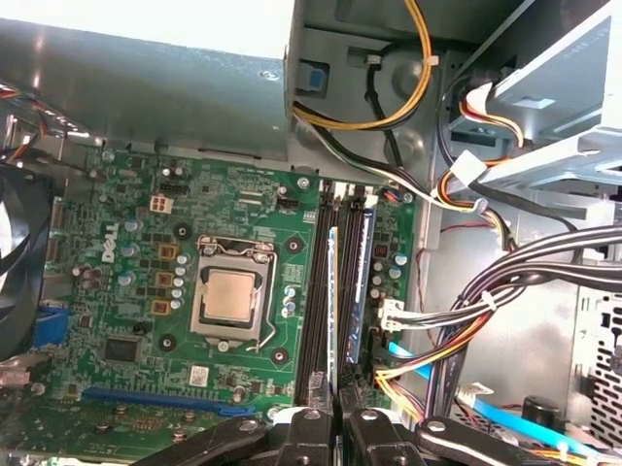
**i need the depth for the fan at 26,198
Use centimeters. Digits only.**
19.1

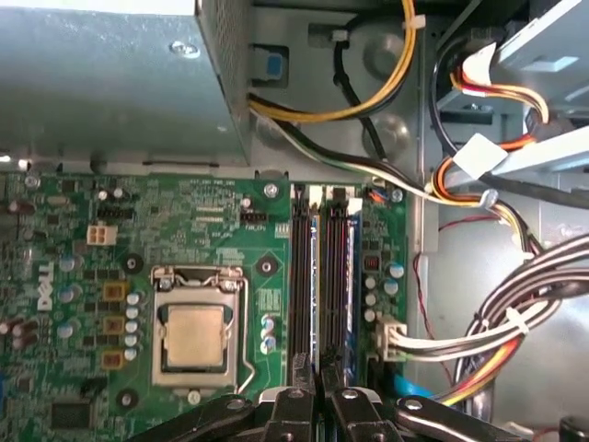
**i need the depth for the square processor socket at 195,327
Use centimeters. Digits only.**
19.9

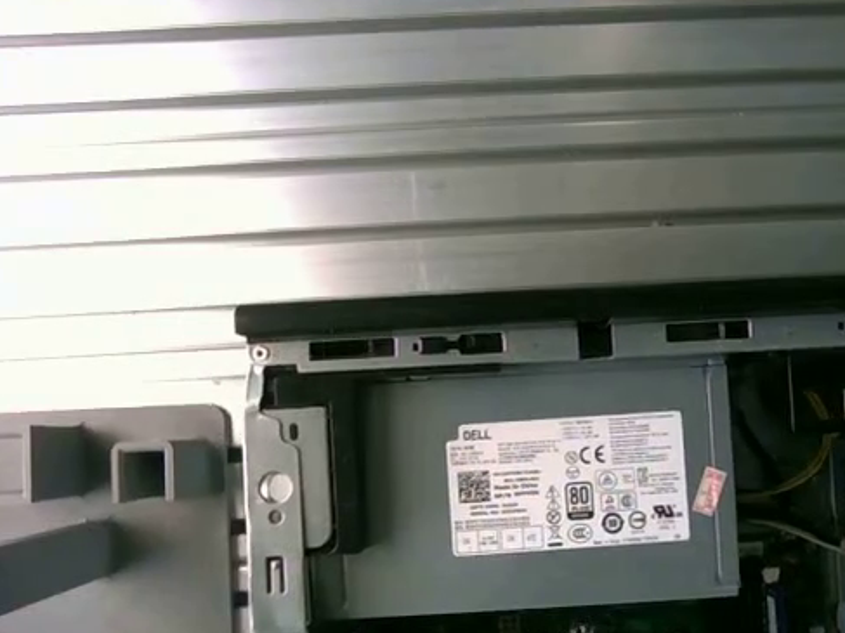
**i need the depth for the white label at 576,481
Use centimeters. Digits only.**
22.4

